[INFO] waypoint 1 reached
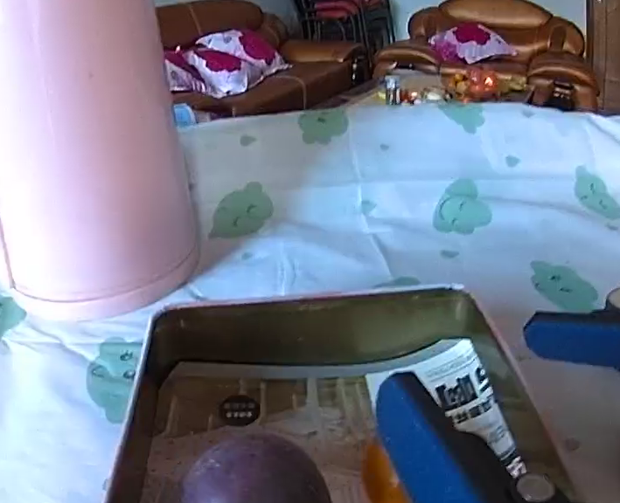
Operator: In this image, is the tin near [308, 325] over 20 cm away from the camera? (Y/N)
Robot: Y
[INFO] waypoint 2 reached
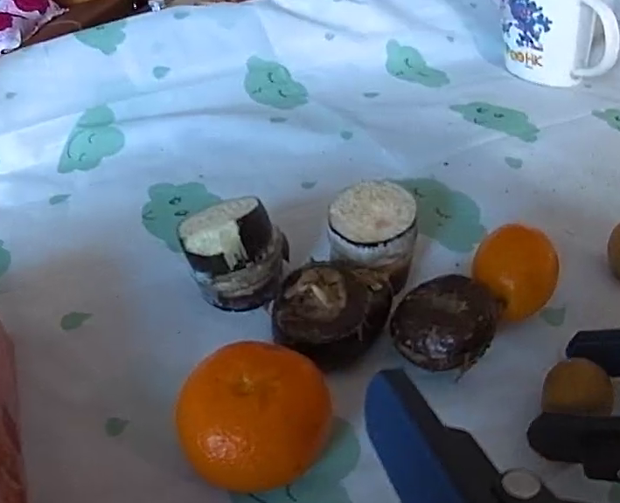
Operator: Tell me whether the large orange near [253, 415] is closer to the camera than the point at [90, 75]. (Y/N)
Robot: Y
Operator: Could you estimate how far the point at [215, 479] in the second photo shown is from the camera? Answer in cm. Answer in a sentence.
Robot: The point at [215, 479] in the second photo shown appears at a camera distance of 14.2 cm.
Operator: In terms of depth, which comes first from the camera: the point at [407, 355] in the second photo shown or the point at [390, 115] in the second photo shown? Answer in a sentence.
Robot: Of the point at [407, 355] in the second photo shown and the point at [390, 115] in the second photo shown, the lower depth value goes to the point at [407, 355] in the second photo shown.
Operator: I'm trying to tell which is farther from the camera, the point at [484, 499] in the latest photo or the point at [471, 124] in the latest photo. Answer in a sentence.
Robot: For the point at [484, 499] in the latest photo versus the point at [471, 124] in the latest photo, the deeper object is the point at [471, 124] in the latest photo.
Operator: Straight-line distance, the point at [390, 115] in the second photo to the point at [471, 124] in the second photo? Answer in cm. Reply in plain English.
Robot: Straight-line distance, the point at [390, 115] in the second photo to the point at [471, 124] in the second photo: 5.6 cm.
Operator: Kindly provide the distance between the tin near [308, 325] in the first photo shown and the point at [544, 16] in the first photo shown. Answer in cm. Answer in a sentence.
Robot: distance from the tin near [308, 325] in the first photo shown to the point at [544, 16] in the first photo shown is roughly 396.6 cm
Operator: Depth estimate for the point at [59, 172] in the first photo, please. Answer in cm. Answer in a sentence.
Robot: Seen from the camera, the point at [59, 172] in the first photo lies at a depth of 27.2 cm.
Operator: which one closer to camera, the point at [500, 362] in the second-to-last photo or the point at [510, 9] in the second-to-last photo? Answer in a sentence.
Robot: Depth-wise, of the point at [500, 362] in the second-to-last photo and the point at [510, 9] in the second-to-last photo, the nearer is the point at [500, 362] in the second-to-last photo.
